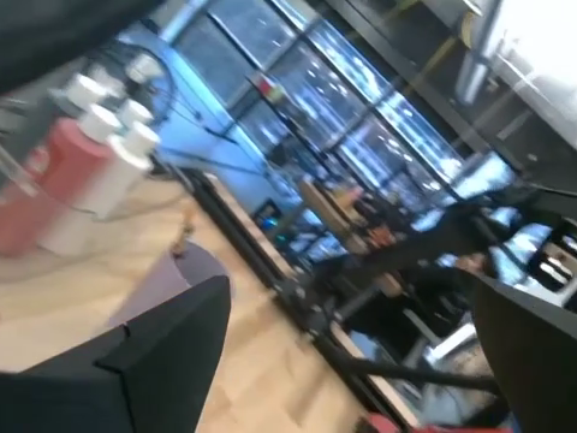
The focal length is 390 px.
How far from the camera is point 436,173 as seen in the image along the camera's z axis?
14.363 ft

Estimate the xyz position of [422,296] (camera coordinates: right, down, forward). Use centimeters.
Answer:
(70.4, 42.0, 198.5)

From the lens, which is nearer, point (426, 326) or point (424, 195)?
point (426, 326)

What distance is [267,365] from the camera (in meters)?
0.578

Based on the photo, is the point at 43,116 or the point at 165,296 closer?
the point at 165,296

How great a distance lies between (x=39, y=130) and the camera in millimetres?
373

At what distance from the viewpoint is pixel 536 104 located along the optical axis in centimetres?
420.3

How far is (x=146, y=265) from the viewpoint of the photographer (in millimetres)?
541

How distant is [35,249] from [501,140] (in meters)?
4.898

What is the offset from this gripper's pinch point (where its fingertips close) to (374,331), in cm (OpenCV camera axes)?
(47.3, 63.6, 207.5)

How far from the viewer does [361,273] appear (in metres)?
0.699

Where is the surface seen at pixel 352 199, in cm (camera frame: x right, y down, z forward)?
(40.9, -10.9, 243.6)

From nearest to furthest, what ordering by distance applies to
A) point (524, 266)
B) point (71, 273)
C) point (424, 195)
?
point (524, 266) → point (71, 273) → point (424, 195)

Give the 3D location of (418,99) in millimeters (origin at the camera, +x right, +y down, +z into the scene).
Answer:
(1551, -1392, 4510)

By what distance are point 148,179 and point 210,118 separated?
4.261m

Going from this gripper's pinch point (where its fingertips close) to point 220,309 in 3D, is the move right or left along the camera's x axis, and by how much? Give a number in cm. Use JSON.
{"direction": "left", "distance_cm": 3.7}

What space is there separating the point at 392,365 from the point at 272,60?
463.8 centimetres

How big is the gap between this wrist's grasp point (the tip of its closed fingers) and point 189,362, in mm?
49

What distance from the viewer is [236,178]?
4.056 metres

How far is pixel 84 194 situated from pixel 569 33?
4.034m

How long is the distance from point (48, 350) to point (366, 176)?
436.7 centimetres

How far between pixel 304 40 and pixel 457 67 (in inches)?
72.74

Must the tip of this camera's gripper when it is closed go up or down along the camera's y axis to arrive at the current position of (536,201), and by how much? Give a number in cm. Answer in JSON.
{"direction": "up", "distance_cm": 4.0}

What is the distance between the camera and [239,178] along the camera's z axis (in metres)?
4.160

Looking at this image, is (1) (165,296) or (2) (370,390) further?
(2) (370,390)

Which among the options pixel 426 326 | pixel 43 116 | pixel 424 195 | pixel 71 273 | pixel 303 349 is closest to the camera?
pixel 43 116

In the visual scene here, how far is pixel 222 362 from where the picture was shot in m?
0.510
